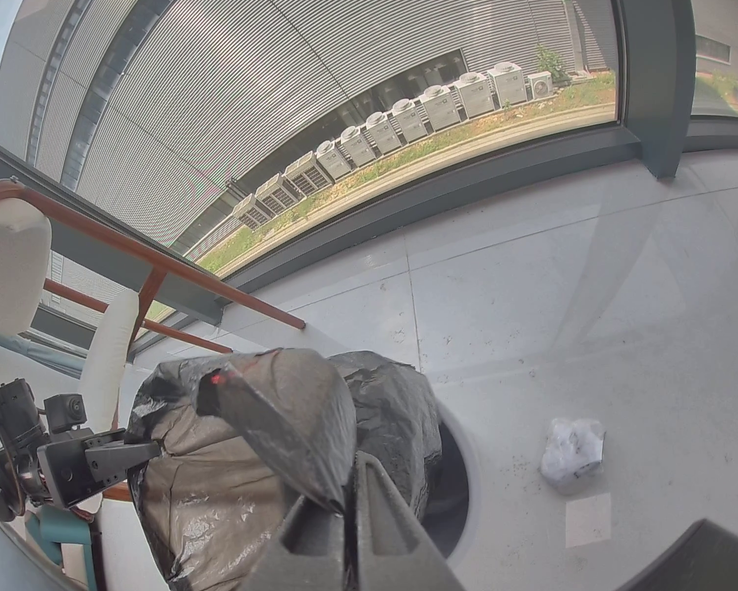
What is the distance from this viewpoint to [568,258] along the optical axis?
16.41 inches

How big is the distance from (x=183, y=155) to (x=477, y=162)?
0.700 meters

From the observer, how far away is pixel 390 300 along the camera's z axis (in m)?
0.574

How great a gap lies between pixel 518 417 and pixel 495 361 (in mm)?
102

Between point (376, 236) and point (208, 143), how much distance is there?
47.6 cm

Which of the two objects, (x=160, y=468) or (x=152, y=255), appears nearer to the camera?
(x=160, y=468)

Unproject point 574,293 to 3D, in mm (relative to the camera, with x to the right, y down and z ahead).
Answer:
(365, -13, 389)

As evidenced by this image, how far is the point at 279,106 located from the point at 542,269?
1.981 feet

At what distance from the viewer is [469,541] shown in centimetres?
28.7

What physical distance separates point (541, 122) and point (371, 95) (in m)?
0.374

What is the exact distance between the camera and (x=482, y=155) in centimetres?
54.8

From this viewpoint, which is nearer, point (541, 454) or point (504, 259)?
point (541, 454)

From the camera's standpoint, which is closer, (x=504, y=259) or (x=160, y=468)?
(x=160, y=468)

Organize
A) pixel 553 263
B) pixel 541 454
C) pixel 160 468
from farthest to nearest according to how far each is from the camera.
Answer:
pixel 553 263 > pixel 541 454 > pixel 160 468

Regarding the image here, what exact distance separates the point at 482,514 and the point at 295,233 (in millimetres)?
814

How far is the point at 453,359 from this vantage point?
45.1 cm

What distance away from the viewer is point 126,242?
0.318 meters

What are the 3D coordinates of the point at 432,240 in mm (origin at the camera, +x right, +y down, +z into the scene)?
(148, -130, 590)

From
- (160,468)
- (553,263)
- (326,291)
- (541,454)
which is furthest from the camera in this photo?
(326,291)

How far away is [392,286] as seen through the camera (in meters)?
0.589

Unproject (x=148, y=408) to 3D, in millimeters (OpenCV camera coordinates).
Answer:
(-166, 81, 140)

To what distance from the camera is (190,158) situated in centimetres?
50.7

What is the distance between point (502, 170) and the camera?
507 mm
